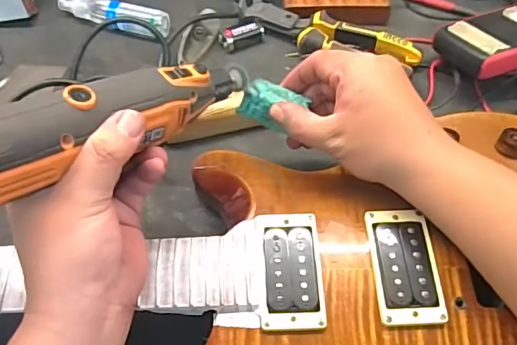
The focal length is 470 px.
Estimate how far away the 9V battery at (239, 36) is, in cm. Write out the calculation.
Opposite edges: (220, 43), (264, 28)
True size ≈ 5.3 cm
Size in pixels = √((264 - 220)² + (43 - 28)²) = 46 px
Depth = focal length · true size / size in pixels = 470 · 5.3 / 46 = 54.2 cm
